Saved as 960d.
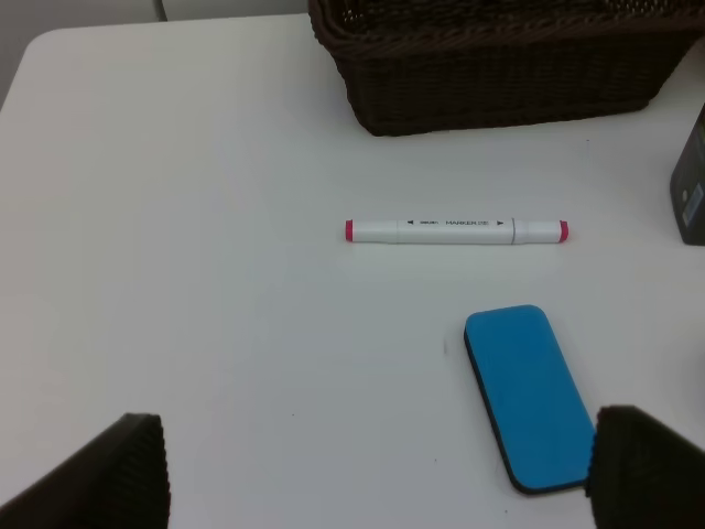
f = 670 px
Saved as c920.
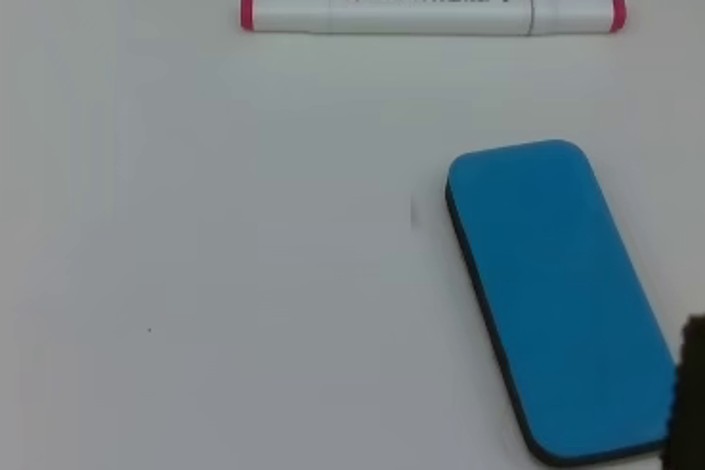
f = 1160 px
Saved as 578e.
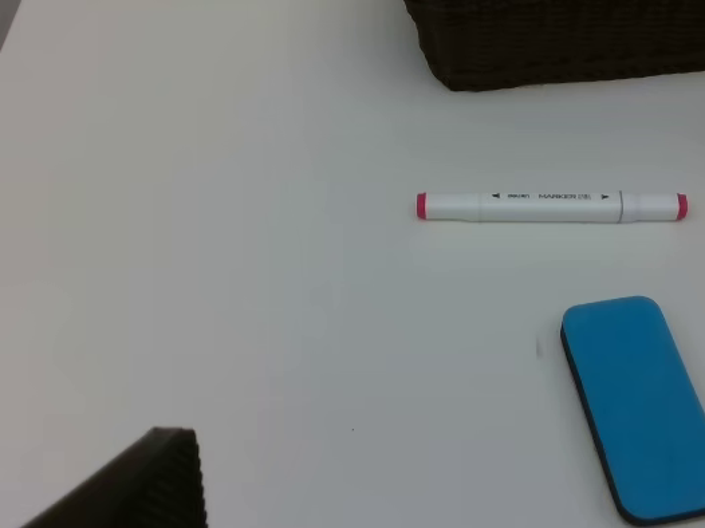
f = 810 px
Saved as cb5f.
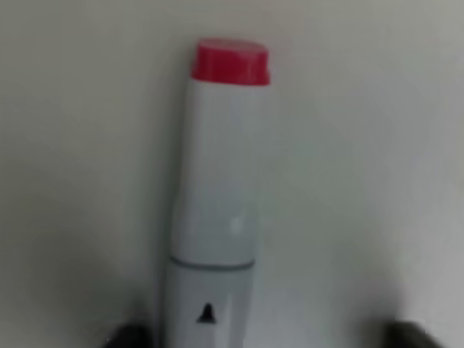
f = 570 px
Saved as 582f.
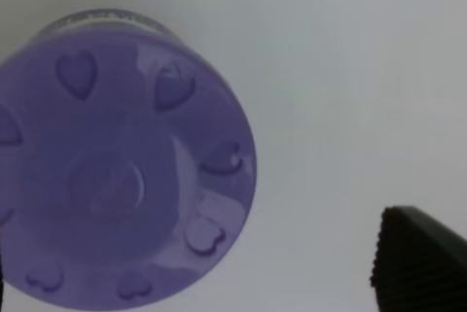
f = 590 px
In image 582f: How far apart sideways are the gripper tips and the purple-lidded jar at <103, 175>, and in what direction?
1.8 cm to the left
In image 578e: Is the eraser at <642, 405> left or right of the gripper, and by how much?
9.2 cm to the right
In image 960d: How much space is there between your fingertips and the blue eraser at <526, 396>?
26.5 cm
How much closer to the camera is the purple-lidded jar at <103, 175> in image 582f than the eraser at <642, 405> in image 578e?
23.8 cm
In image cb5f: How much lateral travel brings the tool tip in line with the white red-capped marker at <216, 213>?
0.9 cm to the left
